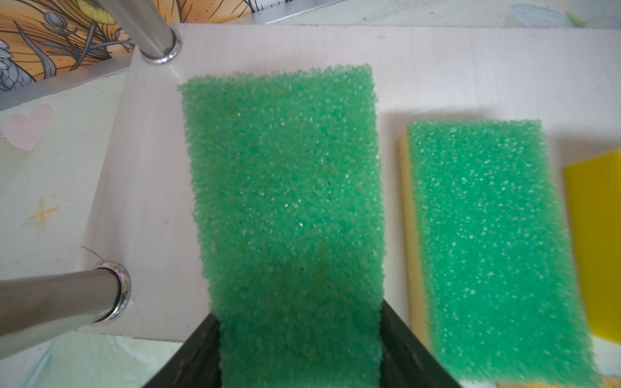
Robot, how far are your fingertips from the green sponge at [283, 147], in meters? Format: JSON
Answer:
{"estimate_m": 0.066}
